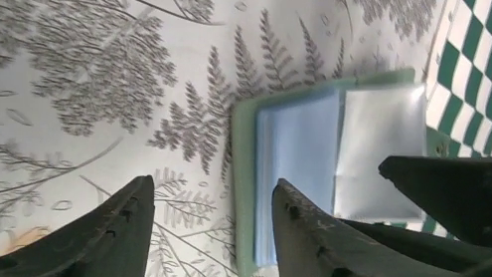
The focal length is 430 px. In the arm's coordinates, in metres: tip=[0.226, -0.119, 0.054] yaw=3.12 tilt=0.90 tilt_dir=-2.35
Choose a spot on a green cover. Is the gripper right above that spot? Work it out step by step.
Green cover: pixel (247, 159)
Going straight down, the gripper lands at: (138, 153)
Offset right in the picture ≈ 0.064 m
Offset up in the picture ≈ -0.018 m
Picture right, in the arm's axes = (cos(yaw), sin(yaw)) = (cos(3.12), sin(3.12)) = (-1.000, 0.022)
Picture up, in the arm's axes = (-sin(yaw), cos(yaw)) = (-0.022, -1.000)
Move = offset right · picture right + offset up · picture up = 0.064 · (-1.000, 0.022) + (-0.018) · (-0.022, -1.000) = (-0.064, 0.019) m
New position = tip + move = (0.226, -0.119) + (-0.064, 0.019) = (0.162, -0.100) m
Distance to move = √((-0.064)² + 0.019²) = 0.067 m
Lined up (within 0.02 m)? 0.067 ≥ 0.02, so no
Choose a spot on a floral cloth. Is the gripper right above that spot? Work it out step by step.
Floral cloth: pixel (40, 30)
Going straight down, the gripper lands at: (138, 153)
Offset right in the picture ≈ -0.037 m
Offset up in the picture ≈ 0.051 m
Picture right, in the arm's axes = (cos(yaw), sin(yaw)) = (cos(3.12), sin(3.12)) = (-1.000, 0.022)
Picture up, in the arm's axes = (-sin(yaw), cos(yaw)) = (-0.022, -1.000)
Move = offset right · picture right + offset up · picture up = -0.037 · (-1.000, 0.022) + 0.051 · (-0.022, -1.000) = (0.036, -0.052) m
New position = tip + move = (0.226, -0.119) + (0.036, -0.052) = (0.262, -0.171) m
Distance to move = √(0.036² + (-0.052)²) = 0.063 m
Lined up (within 0.02 m)? 0.063 ≥ 0.02, so no
